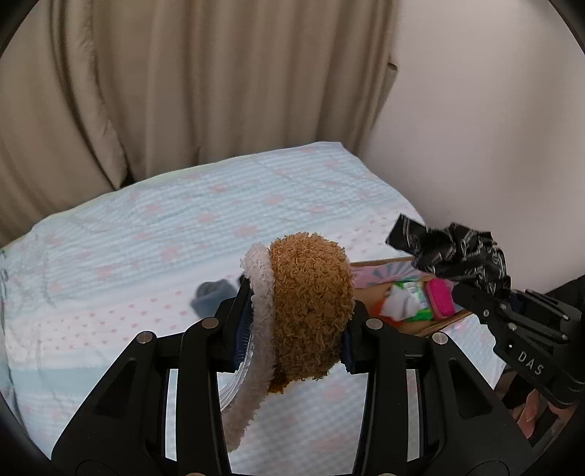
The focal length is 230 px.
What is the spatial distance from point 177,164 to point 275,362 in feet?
2.749

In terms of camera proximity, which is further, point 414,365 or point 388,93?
point 388,93

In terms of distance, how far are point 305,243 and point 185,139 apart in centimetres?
79.5

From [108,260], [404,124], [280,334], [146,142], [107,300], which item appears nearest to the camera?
[280,334]

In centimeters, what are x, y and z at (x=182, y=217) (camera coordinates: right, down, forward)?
(-30.8, -2.4, 58.1)

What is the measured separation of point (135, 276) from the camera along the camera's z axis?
1.479 feet

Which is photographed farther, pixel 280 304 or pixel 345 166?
pixel 345 166

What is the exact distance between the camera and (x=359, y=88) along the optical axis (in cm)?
84.7

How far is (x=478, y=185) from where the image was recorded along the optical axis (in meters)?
0.574

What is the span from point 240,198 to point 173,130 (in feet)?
1.145

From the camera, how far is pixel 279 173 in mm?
738

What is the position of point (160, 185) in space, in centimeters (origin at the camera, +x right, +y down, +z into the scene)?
(-41.6, -12.7, 61.8)

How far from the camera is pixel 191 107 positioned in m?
0.648

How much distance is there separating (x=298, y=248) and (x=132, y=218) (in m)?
0.656

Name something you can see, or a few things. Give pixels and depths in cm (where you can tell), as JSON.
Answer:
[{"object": "bed", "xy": [146, 238], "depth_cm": 52.3}, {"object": "pale wall", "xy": [494, 128]}]

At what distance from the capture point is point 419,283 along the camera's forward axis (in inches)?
18.29

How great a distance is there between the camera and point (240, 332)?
0.077 meters

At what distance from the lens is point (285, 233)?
1.949 feet
